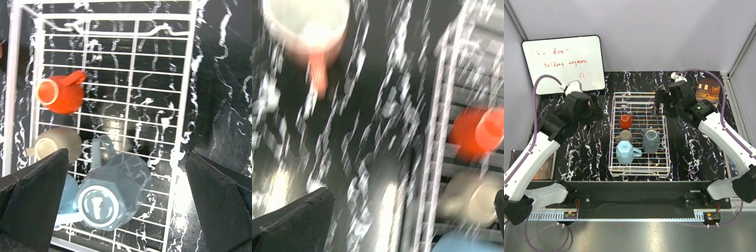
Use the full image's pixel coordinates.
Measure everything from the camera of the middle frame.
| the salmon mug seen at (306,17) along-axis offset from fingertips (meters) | 0.245 |
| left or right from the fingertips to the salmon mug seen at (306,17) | left |
